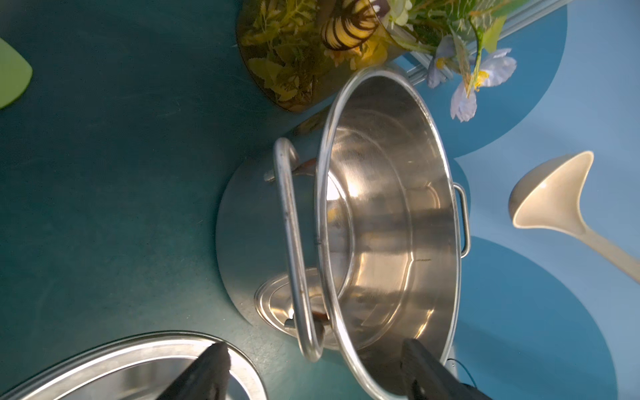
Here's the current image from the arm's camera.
**Identify whether the pot at column 365, row 289 is left or right of the gripper in the image.**
Right.

**Sideways distance, fingertips to the pale lilac flower at column 498, row 65? No need to be exact.**
Right: 0.18 meters.

**In the direction the gripper is pointing, how far off is the pale lilac flower at column 498, row 65? No need to be exact.**
0.19 meters.

**you need to point at the pale lilac flower at column 498, row 65 - up or down in your camera picture?**
Up.

**Tool tip moves 0.33 meters along its heading. Still short of the pot at column 365, row 289 afterwards? (yes/no)**
No.

